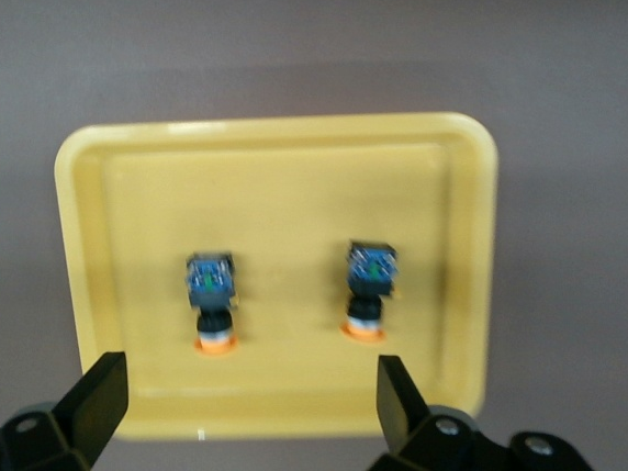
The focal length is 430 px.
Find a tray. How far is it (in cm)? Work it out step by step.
Location: (282, 197)
Edges: (69, 283), (490, 271)
Size in pixels = √((490 − 69)² + (283 − 271)²) = 421 px
Actual size ≈ 33.7 cm
Distance from the camera = focal length × actual size ÷ size in pixels = 430 × 33.7 ÷ 421 = 34.4 cm
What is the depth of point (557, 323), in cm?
37.0
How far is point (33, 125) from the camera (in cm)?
34.8
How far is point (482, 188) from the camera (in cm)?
32.4
